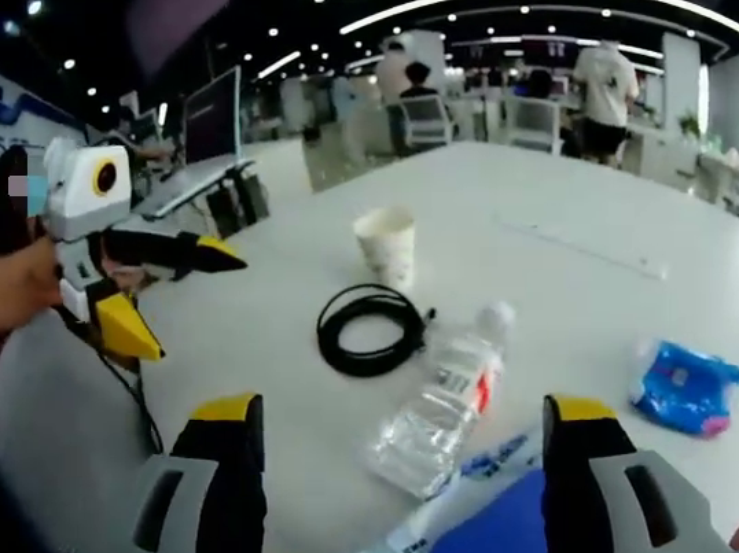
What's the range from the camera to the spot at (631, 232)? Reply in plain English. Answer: I'd estimate 13.9 inches.
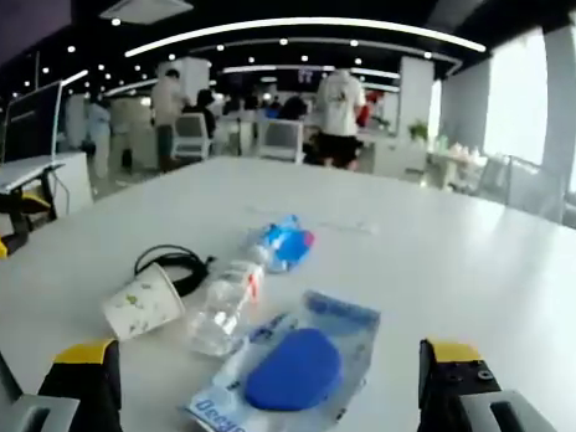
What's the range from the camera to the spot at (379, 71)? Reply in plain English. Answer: I'd estimate 190.7 inches.
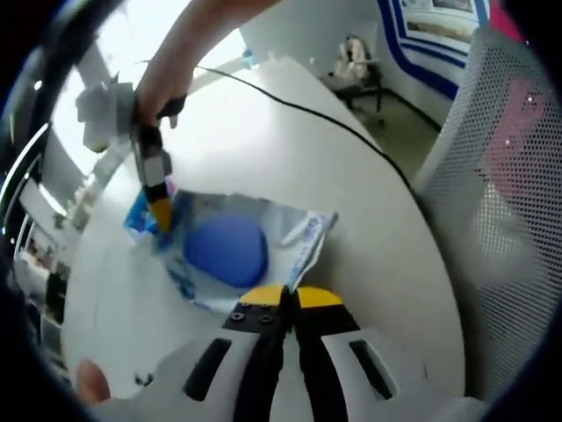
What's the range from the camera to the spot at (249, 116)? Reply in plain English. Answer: I'd estimate 15.4 inches.
